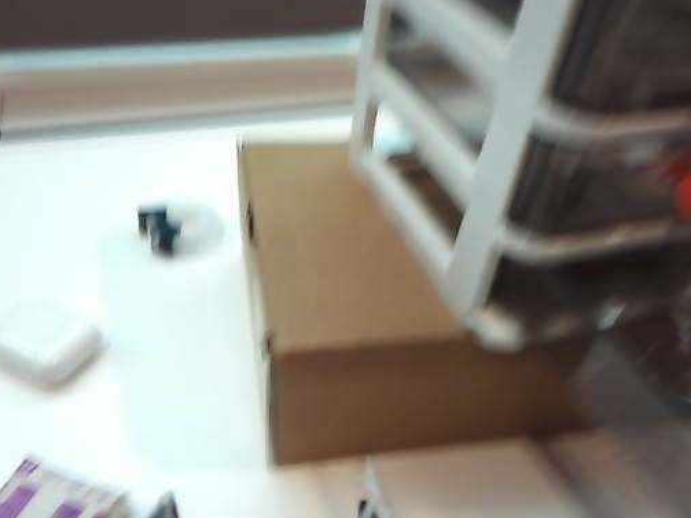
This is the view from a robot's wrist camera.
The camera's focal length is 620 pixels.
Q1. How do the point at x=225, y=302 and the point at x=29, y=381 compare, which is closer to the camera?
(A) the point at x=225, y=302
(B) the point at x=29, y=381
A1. B

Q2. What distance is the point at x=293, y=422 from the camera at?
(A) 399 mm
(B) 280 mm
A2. B

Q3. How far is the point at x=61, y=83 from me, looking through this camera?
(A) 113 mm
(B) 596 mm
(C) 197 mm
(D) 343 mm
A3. B

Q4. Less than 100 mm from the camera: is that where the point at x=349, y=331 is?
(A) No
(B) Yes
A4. A

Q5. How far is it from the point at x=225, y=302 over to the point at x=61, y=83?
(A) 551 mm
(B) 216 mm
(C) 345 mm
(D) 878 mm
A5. C

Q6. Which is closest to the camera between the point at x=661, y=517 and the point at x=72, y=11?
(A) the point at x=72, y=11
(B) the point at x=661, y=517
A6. B

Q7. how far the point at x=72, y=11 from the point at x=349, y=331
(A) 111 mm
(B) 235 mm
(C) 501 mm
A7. C

